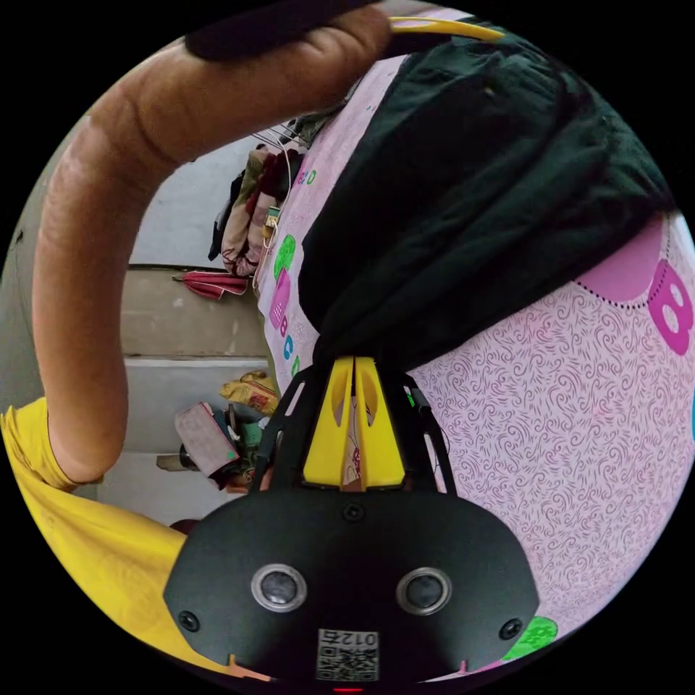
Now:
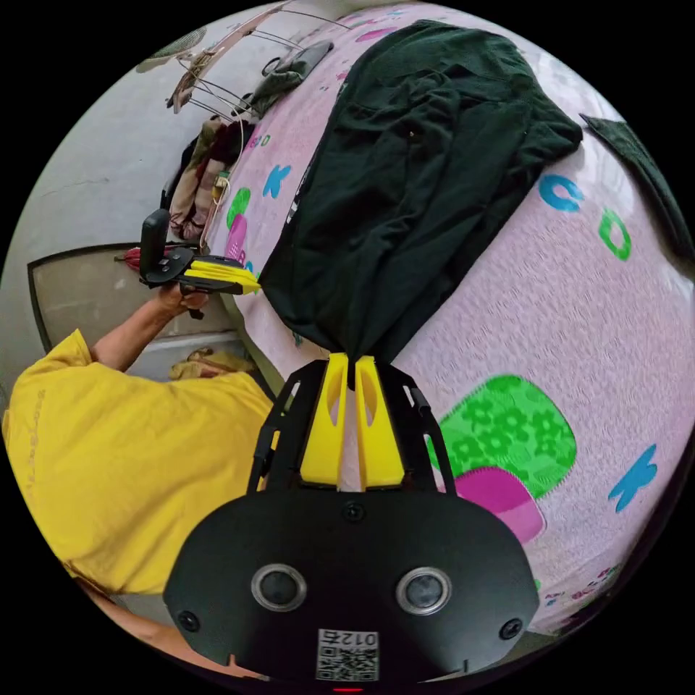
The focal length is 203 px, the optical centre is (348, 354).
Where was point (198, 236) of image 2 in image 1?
[250, 275]
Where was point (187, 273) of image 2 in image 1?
moved
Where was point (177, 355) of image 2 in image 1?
[230, 374]
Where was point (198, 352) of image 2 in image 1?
[252, 374]
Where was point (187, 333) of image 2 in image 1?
[243, 355]
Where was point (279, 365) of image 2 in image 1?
hidden
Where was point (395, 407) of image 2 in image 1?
on the gripper
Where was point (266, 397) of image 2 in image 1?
hidden
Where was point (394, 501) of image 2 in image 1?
on the gripper
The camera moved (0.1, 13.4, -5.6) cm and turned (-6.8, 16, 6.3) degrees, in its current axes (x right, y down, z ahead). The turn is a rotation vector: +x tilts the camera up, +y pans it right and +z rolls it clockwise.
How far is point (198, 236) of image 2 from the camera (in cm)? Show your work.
In image 1: (250, 275)
Lens distortion: too large to triangulate
Depth ≈ 63.6 cm
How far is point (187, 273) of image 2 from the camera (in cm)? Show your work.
In image 1: it moved, so can't triangulate
Depth ≈ 20.8 cm
